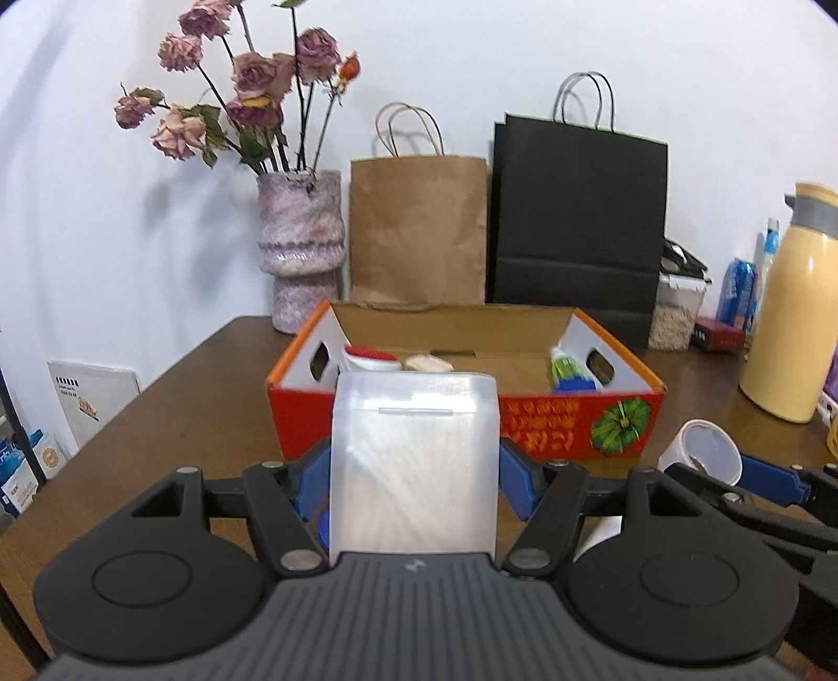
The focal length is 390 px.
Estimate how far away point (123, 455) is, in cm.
28.7
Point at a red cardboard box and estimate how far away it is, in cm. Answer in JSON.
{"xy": [576, 425], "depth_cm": 29.8}
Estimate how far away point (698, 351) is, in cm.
56.0
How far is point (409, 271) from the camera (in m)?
0.573
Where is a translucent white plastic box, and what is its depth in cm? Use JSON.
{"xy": [414, 461], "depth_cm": 12.4}
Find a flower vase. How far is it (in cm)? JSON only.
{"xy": [301, 246], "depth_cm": 51.5}
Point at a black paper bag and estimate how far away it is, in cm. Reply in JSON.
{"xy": [579, 230], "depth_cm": 49.6}
